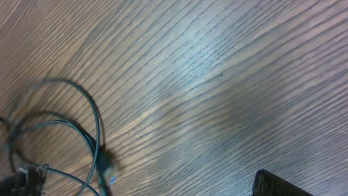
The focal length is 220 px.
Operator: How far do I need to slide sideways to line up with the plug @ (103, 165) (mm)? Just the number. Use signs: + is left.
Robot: 61
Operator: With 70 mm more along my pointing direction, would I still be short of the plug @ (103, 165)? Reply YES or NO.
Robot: YES
